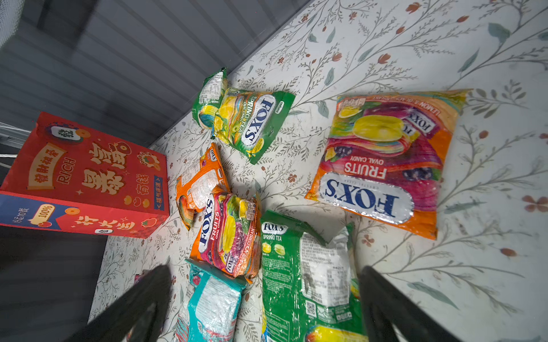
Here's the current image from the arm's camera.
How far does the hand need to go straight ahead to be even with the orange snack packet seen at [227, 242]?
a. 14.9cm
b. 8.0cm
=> a. 14.9cm
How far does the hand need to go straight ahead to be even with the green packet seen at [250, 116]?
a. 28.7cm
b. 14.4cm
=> a. 28.7cm
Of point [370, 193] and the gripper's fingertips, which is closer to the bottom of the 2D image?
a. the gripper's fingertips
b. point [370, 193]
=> a. the gripper's fingertips
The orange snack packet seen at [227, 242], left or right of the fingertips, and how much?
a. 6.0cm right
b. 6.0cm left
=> b. 6.0cm left
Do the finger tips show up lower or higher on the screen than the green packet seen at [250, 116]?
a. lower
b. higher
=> a. lower
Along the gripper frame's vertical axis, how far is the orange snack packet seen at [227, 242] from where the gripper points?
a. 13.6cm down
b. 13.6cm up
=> a. 13.6cm down
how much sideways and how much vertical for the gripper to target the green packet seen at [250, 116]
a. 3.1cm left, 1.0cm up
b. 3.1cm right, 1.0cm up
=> a. 3.1cm left, 1.0cm up
